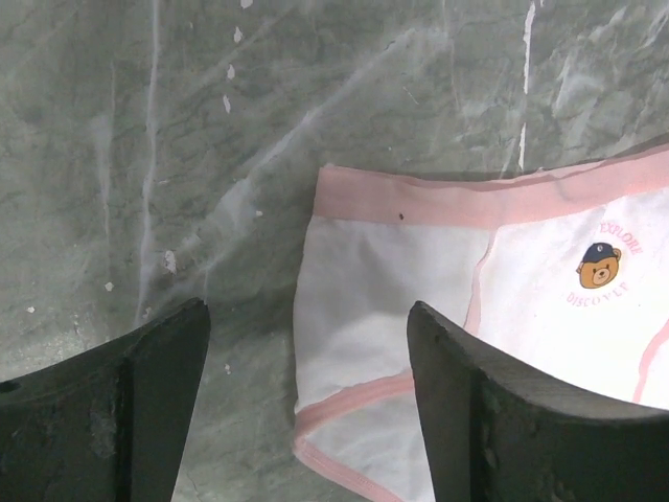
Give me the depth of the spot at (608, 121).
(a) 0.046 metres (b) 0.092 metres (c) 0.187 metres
c

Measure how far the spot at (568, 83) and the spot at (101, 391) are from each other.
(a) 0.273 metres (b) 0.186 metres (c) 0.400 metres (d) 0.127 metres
b

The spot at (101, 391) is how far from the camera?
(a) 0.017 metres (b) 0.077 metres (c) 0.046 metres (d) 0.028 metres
b

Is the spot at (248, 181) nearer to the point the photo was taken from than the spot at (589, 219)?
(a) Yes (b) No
a

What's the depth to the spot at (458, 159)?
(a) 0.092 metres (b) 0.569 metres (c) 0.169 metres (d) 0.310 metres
c

